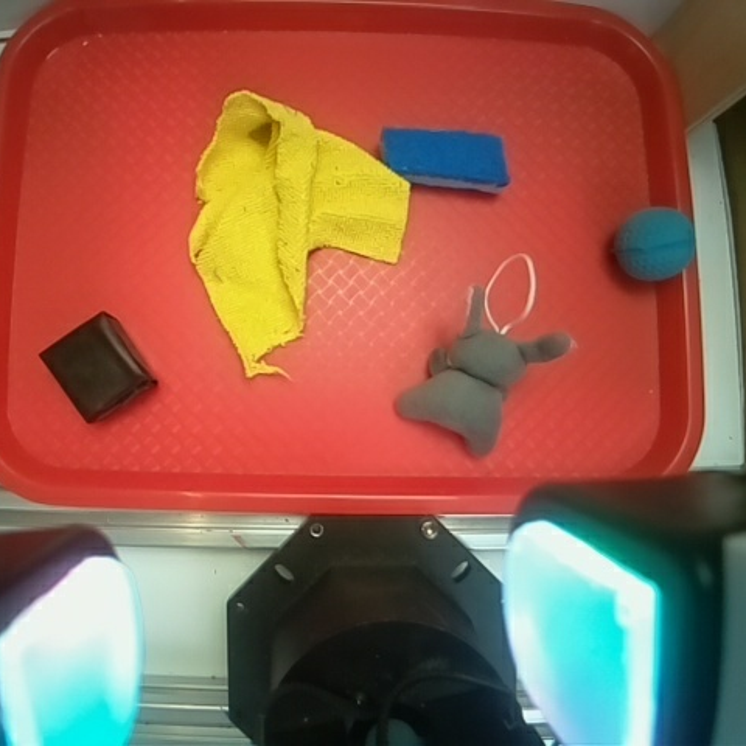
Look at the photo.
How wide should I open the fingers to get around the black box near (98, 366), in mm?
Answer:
Approx. 42 mm.
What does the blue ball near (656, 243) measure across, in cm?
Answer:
Approx. 4.4 cm.
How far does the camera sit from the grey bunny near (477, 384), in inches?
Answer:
Approx. 10.3 in.
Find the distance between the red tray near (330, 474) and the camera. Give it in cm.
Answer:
Approx. 28.6 cm.
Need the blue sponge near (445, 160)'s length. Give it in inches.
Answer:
Approx. 2.8 in.
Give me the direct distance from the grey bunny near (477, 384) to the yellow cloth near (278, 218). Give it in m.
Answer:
Approx. 0.138 m.
